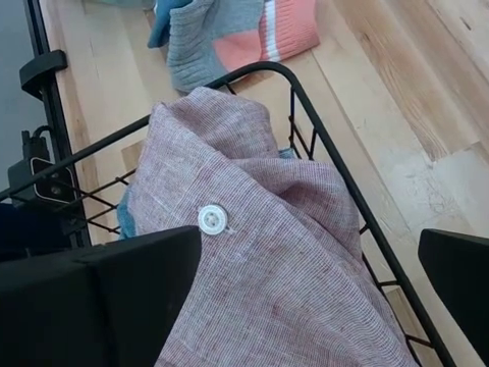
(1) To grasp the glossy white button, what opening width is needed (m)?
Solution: Around 0.013 m
